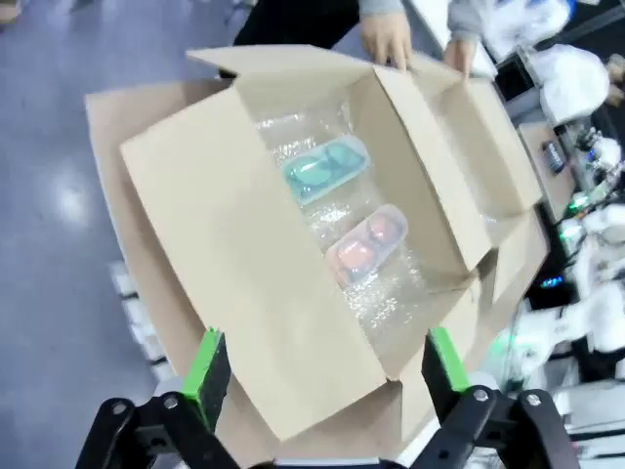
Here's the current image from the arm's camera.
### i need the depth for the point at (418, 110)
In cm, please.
52.6 cm

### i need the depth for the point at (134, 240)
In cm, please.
32.9 cm

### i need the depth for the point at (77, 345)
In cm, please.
94.8 cm

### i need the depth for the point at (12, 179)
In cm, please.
91.5 cm

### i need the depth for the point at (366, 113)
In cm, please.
52.5 cm

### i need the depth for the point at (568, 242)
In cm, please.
178.6 cm

